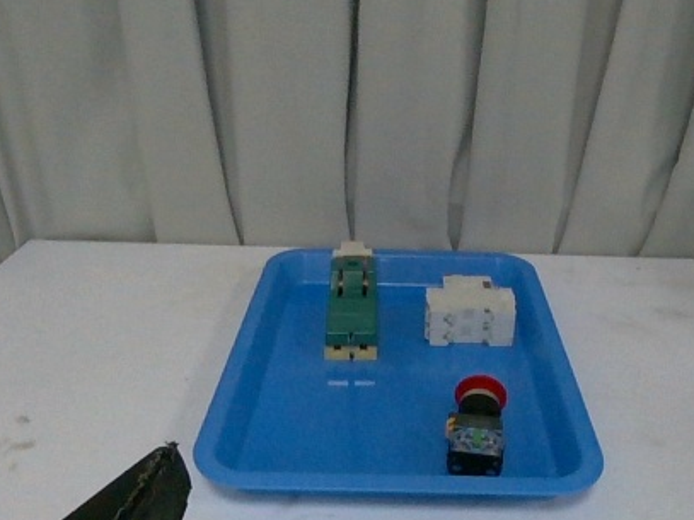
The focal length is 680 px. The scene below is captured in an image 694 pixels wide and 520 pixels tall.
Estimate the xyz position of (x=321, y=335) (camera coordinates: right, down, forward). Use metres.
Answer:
(-0.022, 0.068, 0.608)

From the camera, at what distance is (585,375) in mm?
548

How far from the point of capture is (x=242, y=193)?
2.385 feet

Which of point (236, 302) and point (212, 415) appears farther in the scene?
point (236, 302)

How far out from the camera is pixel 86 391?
0.544m

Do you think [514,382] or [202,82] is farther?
[202,82]

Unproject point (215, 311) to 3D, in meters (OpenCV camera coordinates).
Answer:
(-0.123, 0.049, 0.650)

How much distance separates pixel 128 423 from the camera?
509 millimetres

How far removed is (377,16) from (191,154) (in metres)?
0.230

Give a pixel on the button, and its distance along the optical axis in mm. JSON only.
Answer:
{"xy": [480, 418], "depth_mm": 446}

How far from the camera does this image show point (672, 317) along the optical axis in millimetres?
627

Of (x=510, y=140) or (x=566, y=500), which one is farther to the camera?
(x=510, y=140)

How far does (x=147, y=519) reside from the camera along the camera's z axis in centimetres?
8.6

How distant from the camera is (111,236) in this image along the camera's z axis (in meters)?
0.784

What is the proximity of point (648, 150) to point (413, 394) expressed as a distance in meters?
0.359

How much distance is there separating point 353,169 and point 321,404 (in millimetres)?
283

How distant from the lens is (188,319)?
638mm

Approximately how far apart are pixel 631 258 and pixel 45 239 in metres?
0.657
